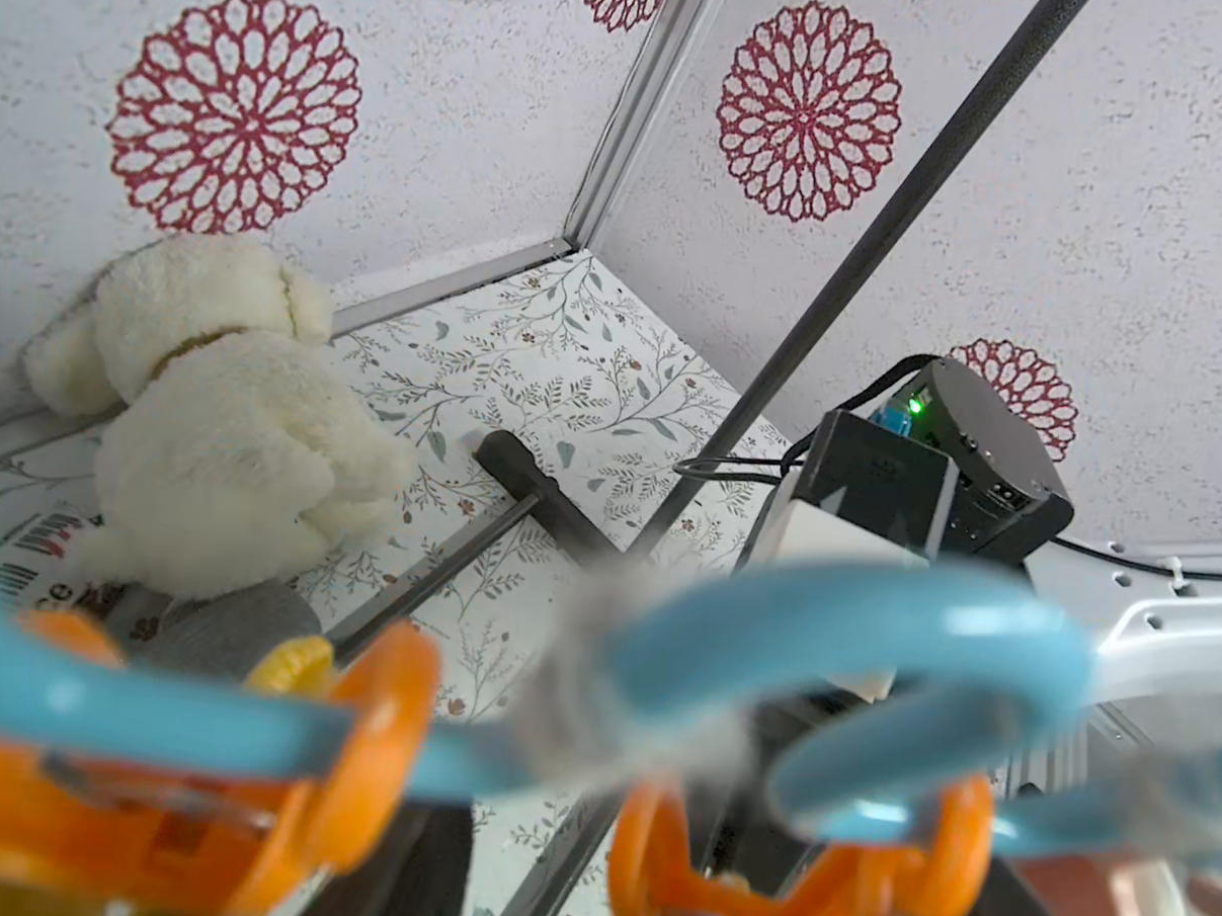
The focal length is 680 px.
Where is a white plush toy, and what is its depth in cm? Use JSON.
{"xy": [252, 469], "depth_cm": 37.7}
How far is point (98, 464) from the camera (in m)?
0.38
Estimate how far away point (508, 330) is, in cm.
74.4
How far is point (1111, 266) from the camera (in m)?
0.68
